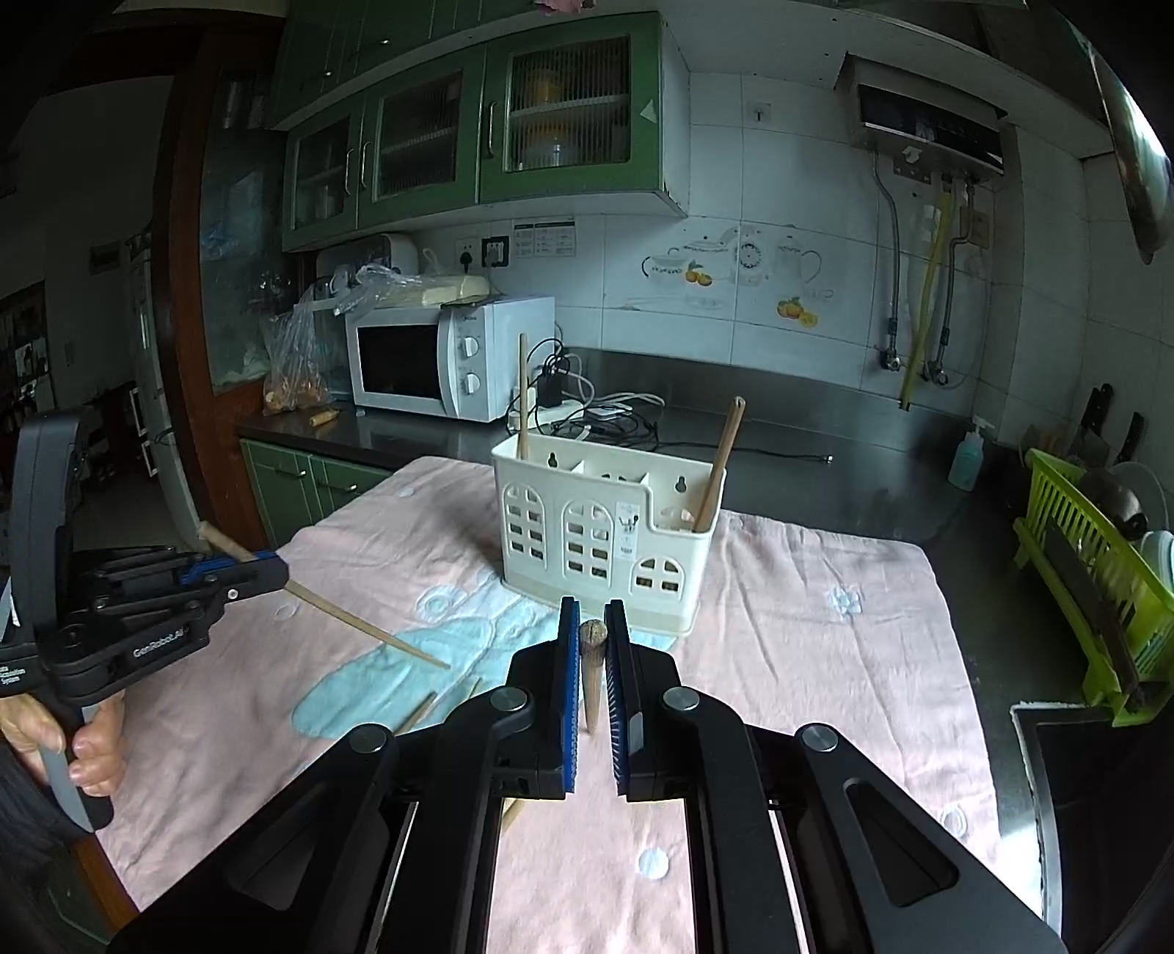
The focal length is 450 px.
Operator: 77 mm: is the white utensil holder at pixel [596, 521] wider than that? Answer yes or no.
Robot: Yes
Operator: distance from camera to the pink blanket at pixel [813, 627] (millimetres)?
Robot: 387 mm
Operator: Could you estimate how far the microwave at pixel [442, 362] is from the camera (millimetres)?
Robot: 849 mm
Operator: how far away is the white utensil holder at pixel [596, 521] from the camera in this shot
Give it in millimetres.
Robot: 361 mm
